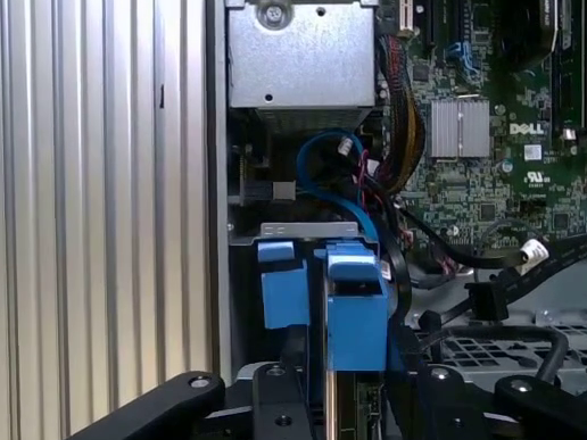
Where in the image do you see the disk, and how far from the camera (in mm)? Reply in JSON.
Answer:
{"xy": [355, 308], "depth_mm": 158}

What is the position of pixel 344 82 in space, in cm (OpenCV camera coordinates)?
(2.2, -5.9, 19.0)

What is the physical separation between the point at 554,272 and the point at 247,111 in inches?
5.88

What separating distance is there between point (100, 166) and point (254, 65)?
0.216 meters

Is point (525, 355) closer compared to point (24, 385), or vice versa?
point (525, 355)

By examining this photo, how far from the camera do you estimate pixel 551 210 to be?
33.6 centimetres

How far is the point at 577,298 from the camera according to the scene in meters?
0.352

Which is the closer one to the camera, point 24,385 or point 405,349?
point 405,349

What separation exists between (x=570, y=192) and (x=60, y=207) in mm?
397

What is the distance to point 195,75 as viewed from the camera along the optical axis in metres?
0.354

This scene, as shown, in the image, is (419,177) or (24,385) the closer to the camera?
(419,177)

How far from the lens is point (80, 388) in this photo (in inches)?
14.49

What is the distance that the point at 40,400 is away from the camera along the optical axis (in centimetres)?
36.9

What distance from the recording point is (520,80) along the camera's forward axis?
1.078ft

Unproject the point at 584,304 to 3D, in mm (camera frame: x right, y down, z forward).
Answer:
(233, 68, 352)

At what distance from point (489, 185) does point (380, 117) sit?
0.099 metres

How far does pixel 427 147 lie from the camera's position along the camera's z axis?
332mm

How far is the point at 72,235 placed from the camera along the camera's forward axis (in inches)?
14.18
